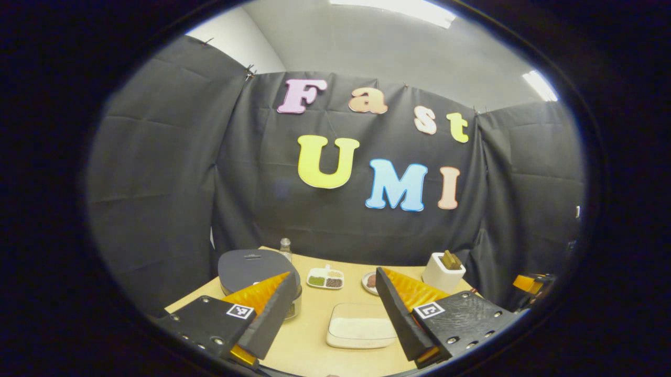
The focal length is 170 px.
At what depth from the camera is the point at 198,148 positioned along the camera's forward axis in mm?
695

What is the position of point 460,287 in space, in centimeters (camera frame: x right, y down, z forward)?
(63.4, 55.7, 55.4)

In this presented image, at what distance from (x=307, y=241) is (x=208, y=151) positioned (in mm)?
888

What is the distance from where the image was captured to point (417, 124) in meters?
0.91

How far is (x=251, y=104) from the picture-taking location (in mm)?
870

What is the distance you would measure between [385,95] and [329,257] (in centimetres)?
123.8

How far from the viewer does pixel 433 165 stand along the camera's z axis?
3.036 ft

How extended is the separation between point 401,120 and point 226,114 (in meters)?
1.17

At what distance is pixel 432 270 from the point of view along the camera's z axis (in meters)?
0.63

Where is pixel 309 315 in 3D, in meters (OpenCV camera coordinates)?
(-0.097, 0.471, 0.414)

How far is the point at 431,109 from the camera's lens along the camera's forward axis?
0.91m

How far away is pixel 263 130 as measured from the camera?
901mm

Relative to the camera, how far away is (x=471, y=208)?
2.959 feet

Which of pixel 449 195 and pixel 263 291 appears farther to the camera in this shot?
pixel 449 195

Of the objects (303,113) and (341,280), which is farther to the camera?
(303,113)

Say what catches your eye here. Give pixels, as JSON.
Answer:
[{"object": "grey rice cooker", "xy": [251, 267]}, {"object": "white rice tray", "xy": [360, 332]}]

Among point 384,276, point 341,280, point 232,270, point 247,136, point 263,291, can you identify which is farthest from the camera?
point 247,136

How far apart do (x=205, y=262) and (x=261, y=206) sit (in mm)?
606
